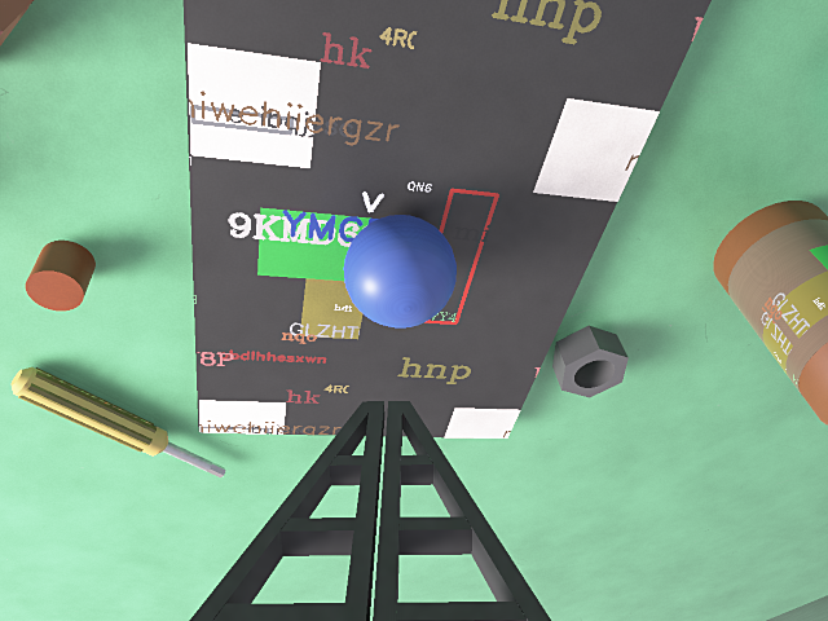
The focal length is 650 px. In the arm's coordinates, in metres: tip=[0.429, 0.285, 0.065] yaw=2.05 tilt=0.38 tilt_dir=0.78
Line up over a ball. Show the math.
Ball: at (400, 271)
Where the gripper would land: (357, 158)
Error right in the image ≈ 0.011 m
Error up in the image ≈ -0.024 m
Image right, in the arm's axes = (cos(yaw), sin(yaw)) = (cos(2.05), sin(2.05)) = (-0.461, 0.887)
Image up, in the arm's axes = (-sin(yaw), cos(yaw)) = (-0.887, -0.461)
Move = error right × image right + error up × image up = 0.011 × (-0.461, 0.887) + (-0.024) × (-0.887, -0.461) = (0.016, 0.021) m
Target = tip + move = (0.429, 0.285) + (0.016, 0.021) = (0.445, 0.306) m
Length of the move = √(0.016² + 0.021²) = 0.026 m
Lined up before the move (within 0.02 m)? 0.026 ≥ 0.02, so no
